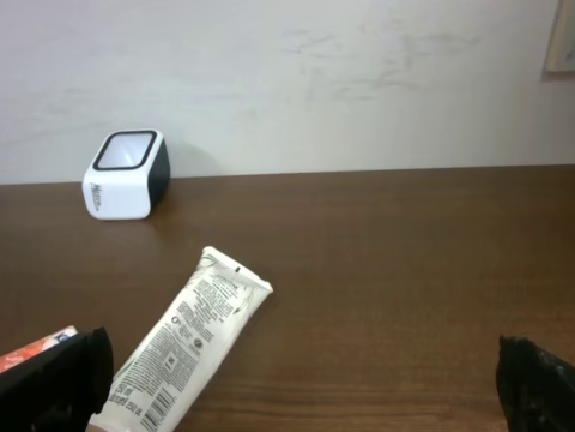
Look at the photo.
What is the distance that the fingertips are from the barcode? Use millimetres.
187 millimetres.

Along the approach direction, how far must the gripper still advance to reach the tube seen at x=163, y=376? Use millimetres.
114 millimetres.

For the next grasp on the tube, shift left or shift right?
Left.

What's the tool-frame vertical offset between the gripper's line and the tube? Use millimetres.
130 millimetres down.

